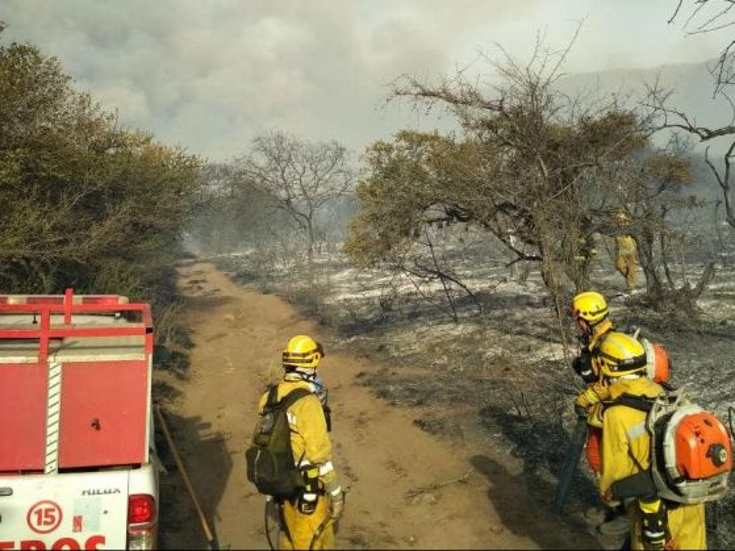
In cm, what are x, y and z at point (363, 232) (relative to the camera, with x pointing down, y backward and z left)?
(-109, -1433, 9)

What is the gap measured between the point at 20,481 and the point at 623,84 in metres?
10.7

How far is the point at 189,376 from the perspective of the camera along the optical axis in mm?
13718

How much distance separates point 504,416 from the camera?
29.7ft

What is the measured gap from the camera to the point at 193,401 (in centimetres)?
1174

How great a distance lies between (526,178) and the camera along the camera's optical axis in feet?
31.8

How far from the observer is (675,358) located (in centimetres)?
1052

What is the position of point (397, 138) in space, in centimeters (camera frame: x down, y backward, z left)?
(-343, -1431, -76)

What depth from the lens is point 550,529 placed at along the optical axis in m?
5.75

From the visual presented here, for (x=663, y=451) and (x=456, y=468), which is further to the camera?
(x=456, y=468)

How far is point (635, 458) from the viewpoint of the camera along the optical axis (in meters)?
3.36

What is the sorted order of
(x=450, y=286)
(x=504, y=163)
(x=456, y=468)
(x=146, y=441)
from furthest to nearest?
(x=450, y=286)
(x=504, y=163)
(x=456, y=468)
(x=146, y=441)

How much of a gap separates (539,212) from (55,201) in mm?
12071

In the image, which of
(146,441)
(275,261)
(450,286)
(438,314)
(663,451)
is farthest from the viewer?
(275,261)

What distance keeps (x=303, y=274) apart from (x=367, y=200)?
1947cm

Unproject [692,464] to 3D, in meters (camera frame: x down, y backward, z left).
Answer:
(1.06, -3.12, -1.81)

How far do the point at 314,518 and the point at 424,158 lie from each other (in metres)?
10.3

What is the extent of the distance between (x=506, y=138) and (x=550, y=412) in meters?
4.80

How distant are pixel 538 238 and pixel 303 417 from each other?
21.4 feet

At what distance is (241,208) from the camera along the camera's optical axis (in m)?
45.4

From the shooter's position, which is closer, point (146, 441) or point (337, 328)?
point (146, 441)

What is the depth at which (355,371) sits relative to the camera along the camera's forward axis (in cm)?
1336

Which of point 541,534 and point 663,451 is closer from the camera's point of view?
point 663,451
